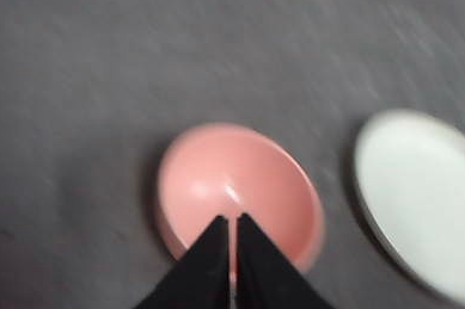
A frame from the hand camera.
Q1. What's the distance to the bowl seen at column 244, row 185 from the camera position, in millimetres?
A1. 426 mm

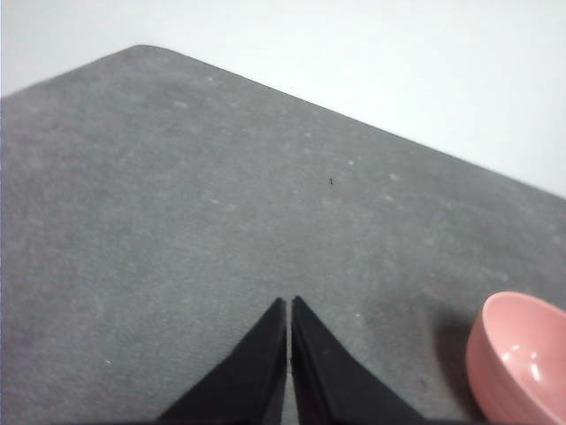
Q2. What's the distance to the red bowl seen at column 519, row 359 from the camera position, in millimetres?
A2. 308 mm

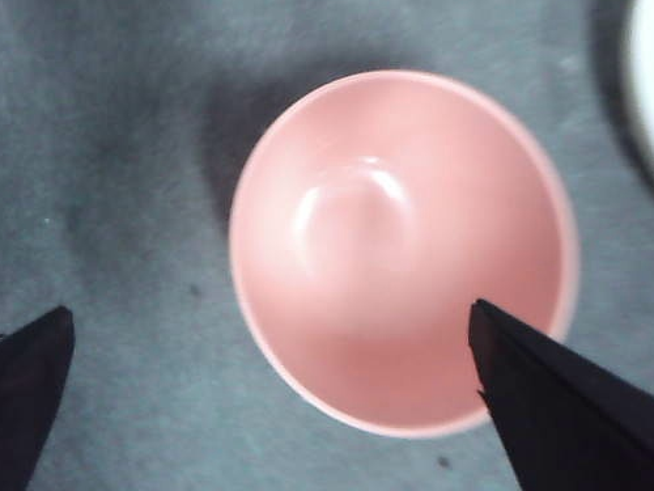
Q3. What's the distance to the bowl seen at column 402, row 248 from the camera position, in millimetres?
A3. 253 mm

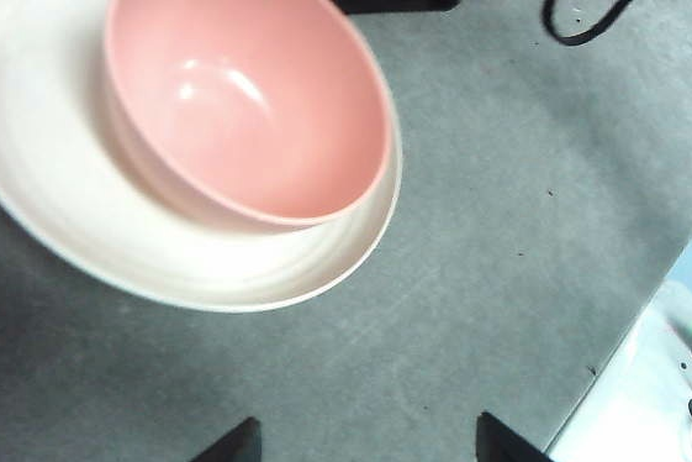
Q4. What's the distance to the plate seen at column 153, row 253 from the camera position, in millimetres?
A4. 299 mm

